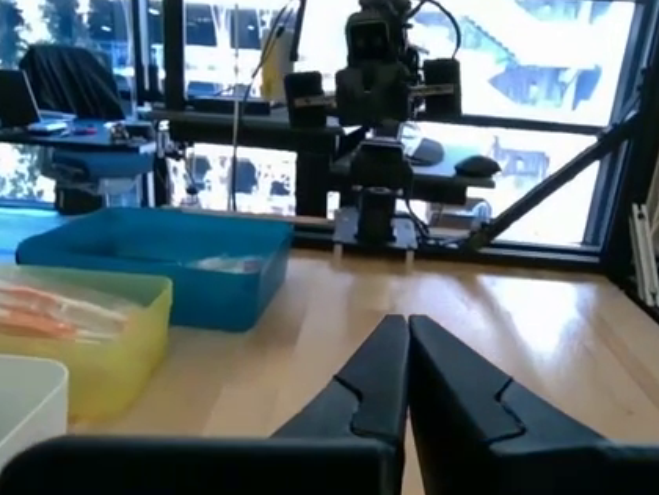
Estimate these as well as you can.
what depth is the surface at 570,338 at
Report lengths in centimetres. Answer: 55
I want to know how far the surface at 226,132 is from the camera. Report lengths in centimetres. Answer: 114
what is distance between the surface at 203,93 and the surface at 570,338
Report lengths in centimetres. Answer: 100
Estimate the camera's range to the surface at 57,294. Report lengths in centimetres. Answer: 45
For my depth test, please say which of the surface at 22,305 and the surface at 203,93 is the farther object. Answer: surface at 203,93
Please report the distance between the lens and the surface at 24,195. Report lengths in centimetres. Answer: 349
